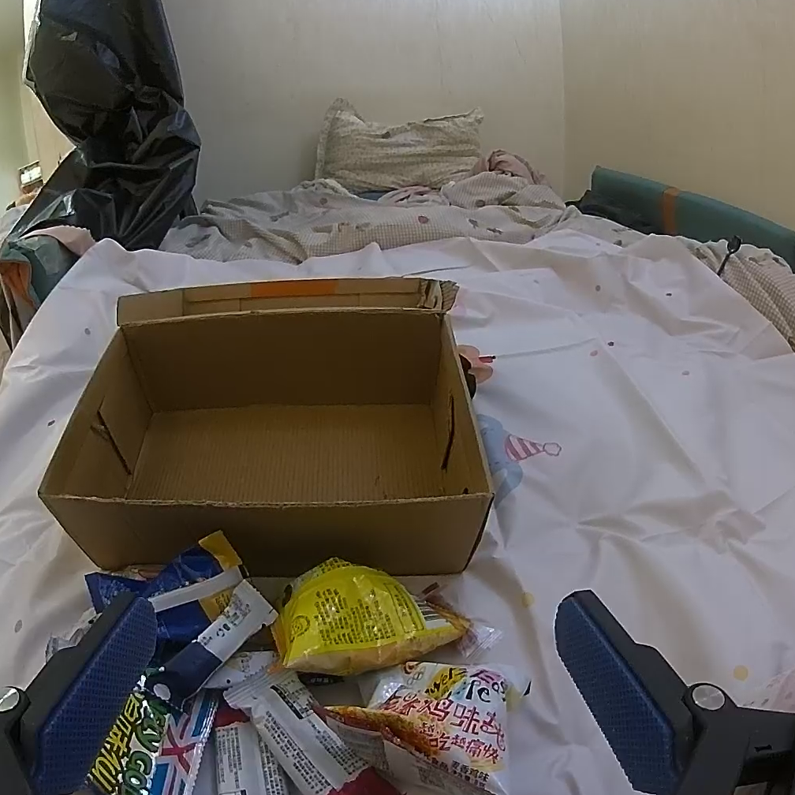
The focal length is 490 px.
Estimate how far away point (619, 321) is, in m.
0.647
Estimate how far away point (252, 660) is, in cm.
25.1
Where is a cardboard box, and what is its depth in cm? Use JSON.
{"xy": [298, 419], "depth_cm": 44.0}
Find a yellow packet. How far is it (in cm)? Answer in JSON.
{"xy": [346, 617], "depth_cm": 24.6}
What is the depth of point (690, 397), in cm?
43.2
